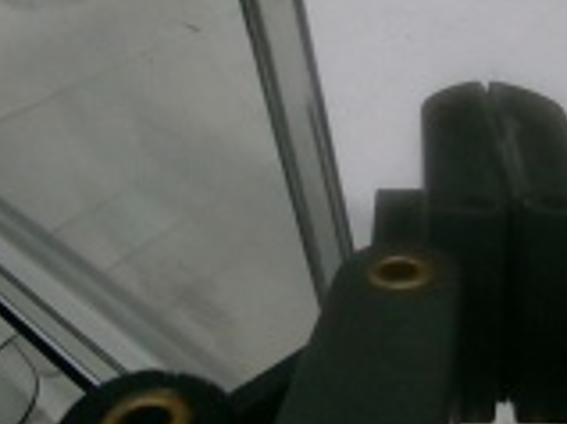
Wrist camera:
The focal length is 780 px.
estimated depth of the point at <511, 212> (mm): 79
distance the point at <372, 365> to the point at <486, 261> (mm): 23
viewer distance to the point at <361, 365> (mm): 62
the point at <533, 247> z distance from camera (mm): 76
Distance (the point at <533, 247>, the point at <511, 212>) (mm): 5
